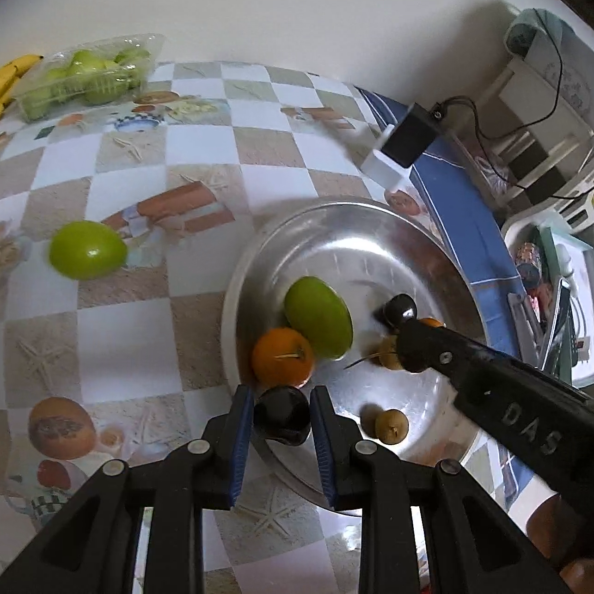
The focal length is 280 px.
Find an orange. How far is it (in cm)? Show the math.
Pixel: (282, 359)
Edges: (251, 358), (313, 357)
Apparent size = √((313 − 251)² + (358 − 357)²) = 62 px
Physical size ≈ 3.5 cm
Distance = focal length × physical size / apparent size = 280 × 3.5 / 62 = 15.8 cm
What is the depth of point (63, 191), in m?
0.17
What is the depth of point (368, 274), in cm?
22.5
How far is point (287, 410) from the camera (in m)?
0.12
